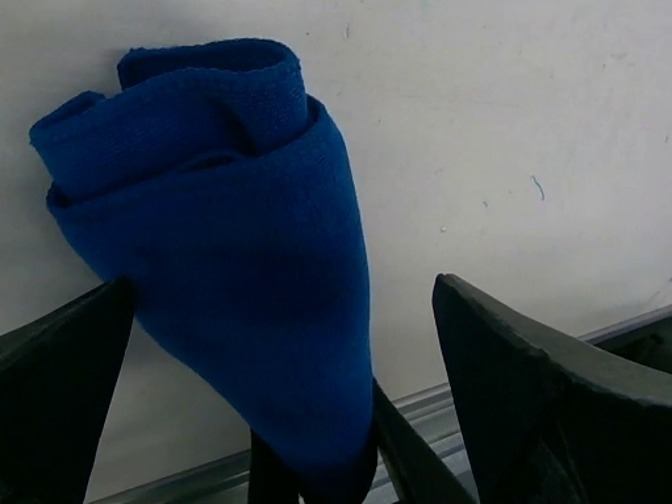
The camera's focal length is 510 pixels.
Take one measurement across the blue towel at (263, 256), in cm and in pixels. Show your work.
Actual size ≈ 13.9 cm
Edges: (118, 65), (371, 398)
Size in pixels = sqrt((371 - 118)^2 + (398 - 65)^2) = 418 px
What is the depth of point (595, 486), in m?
0.068
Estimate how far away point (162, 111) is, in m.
0.118
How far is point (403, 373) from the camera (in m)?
0.306
